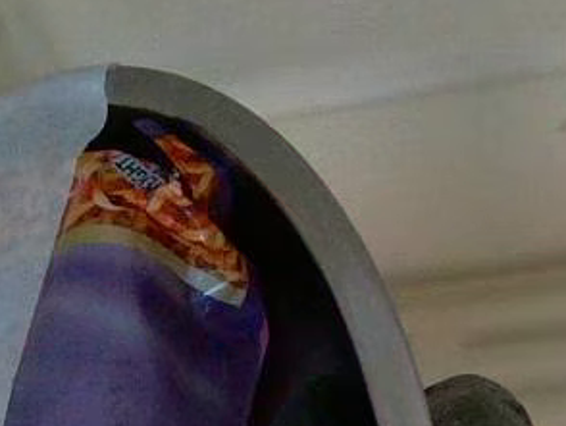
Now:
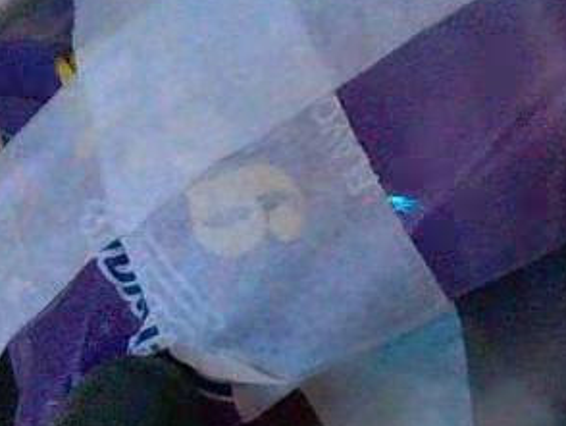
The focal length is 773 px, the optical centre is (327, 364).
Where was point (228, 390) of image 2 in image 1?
moved
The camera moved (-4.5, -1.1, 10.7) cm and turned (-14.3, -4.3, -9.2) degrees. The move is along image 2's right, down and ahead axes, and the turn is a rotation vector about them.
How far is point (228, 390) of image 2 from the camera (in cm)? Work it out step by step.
Same point in image 1: it moved, so can't triangulate
Depth ≈ 9.4 cm
